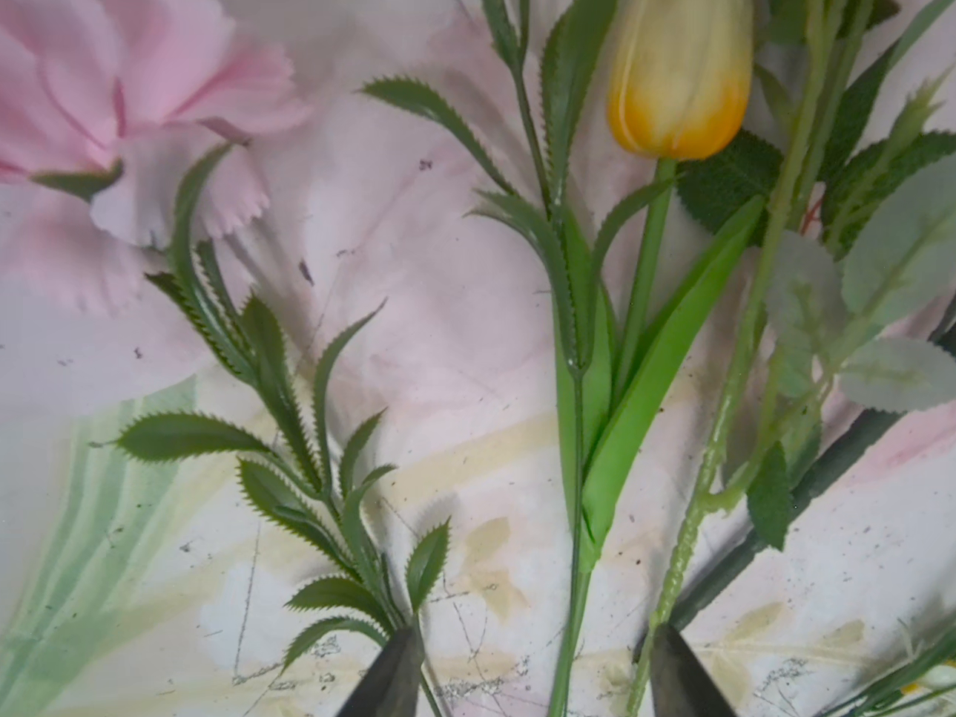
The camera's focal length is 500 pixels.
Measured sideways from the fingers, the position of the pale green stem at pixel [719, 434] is 5.3 cm right.
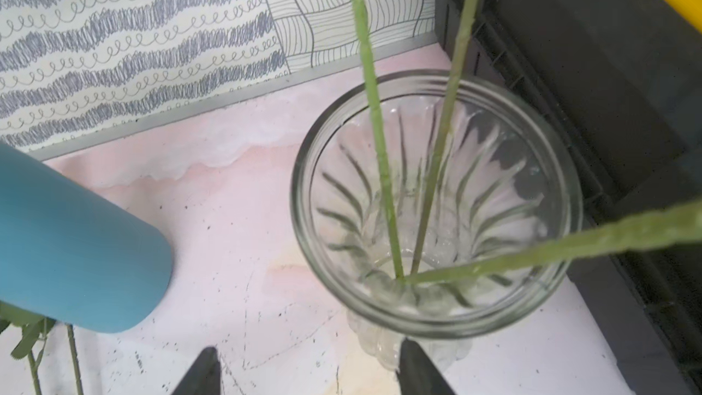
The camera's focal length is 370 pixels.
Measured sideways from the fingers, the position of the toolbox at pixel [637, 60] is 16.6 cm right.
